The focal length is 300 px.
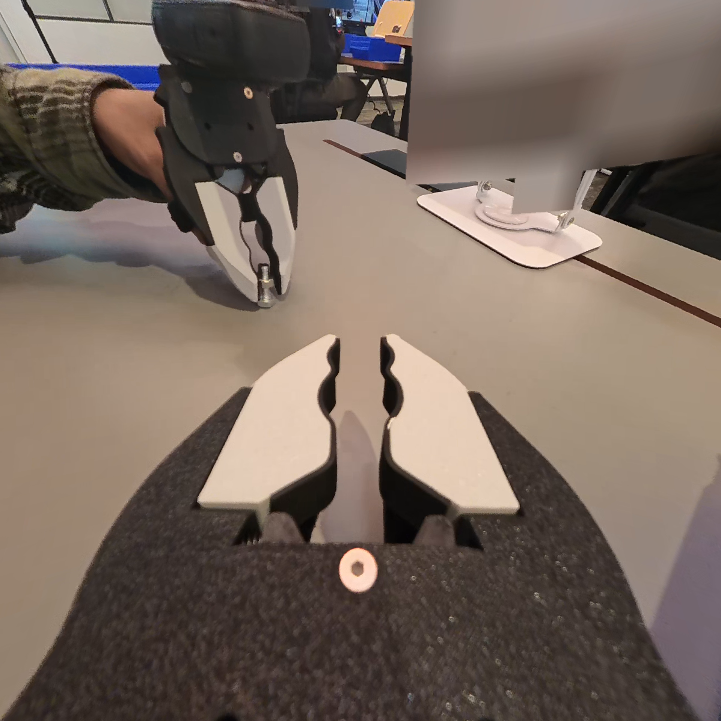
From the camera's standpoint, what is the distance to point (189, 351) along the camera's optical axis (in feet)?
0.777

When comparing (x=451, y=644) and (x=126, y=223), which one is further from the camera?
(x=126, y=223)

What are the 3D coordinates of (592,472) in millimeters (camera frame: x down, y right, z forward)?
(71, 146, 191)

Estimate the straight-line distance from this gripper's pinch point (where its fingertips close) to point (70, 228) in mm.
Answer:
418

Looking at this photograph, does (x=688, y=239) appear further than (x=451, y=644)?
Yes

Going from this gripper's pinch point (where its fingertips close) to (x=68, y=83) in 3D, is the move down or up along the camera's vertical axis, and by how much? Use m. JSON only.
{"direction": "up", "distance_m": 0.185}

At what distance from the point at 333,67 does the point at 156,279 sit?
253.2 cm

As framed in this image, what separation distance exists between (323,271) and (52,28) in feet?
16.973

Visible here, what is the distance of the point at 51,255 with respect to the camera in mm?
311

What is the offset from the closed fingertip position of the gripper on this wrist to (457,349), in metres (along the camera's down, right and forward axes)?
(0.000, 0.082, 0.114)

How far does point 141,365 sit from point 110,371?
0.76 inches

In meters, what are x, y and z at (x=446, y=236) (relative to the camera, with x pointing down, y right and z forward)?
(-0.163, 0.113, 0.397)

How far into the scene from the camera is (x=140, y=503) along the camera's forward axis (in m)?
0.062

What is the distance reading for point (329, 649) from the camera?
0.041 meters

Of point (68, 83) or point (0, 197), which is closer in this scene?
point (68, 83)

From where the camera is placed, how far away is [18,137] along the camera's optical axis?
0.217m

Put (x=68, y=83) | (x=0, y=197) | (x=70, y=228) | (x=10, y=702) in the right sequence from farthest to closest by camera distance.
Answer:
(x=70, y=228)
(x=0, y=197)
(x=68, y=83)
(x=10, y=702)

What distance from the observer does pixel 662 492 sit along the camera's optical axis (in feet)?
0.607

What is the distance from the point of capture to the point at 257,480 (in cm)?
6.7

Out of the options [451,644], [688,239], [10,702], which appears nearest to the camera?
[451,644]

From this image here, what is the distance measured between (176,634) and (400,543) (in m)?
0.138

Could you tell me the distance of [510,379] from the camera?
0.781 ft

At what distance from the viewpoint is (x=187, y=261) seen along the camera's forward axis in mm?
319

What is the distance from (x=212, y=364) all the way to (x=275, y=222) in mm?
125

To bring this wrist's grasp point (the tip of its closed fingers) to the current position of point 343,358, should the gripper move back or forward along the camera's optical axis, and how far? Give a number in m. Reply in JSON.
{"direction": "forward", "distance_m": 0.099}

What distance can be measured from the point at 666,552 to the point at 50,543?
318 millimetres

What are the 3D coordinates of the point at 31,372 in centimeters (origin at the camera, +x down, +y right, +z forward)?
(0.9, -23.4, 21.5)
